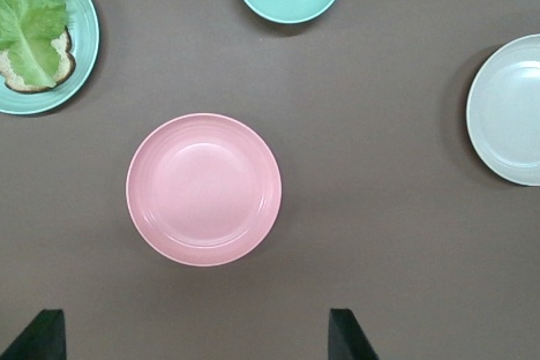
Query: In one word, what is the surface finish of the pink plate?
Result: Glossy
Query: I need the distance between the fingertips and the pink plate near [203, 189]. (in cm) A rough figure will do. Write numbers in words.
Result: forty-two centimetres
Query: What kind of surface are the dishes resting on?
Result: A plain grayish-brown tabletop
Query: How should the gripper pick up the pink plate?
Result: Grip it gently by the rim and keep it level as it is lifted.
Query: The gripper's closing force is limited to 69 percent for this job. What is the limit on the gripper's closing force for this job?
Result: The closing force is limited to 69 percent.
